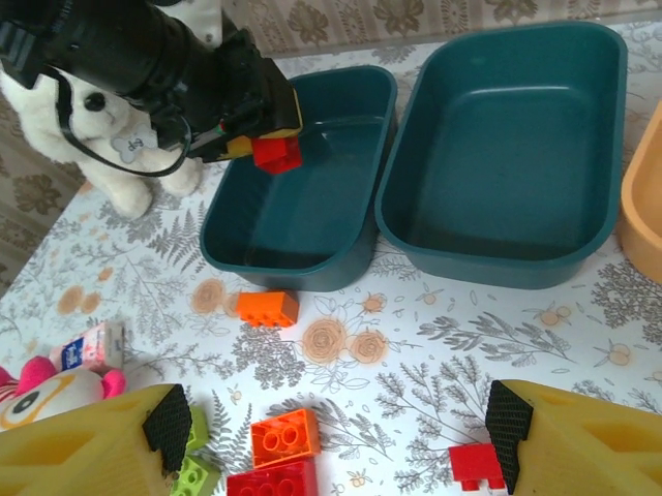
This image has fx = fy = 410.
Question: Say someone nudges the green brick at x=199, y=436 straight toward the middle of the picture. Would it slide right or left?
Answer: right

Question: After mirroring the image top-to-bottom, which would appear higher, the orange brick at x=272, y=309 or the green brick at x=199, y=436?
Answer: the green brick

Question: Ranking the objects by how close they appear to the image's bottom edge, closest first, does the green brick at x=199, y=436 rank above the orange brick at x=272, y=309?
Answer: yes

